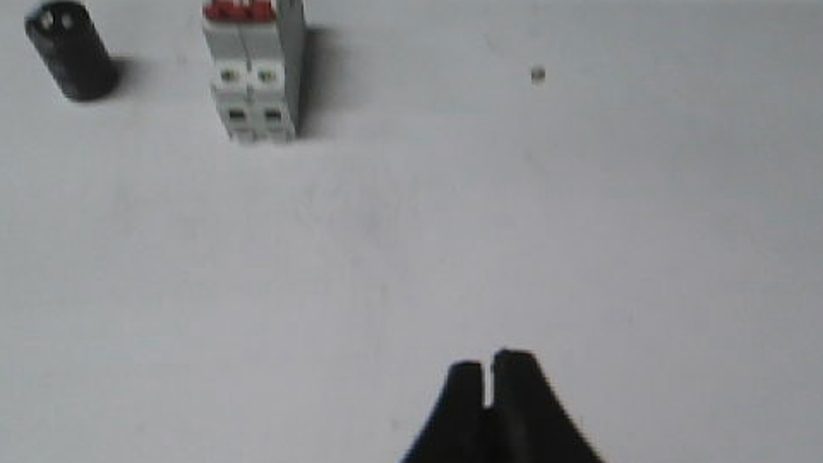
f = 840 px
the black cylinder long side:
5 cm
the black cylinder depth (from camera):
42 cm
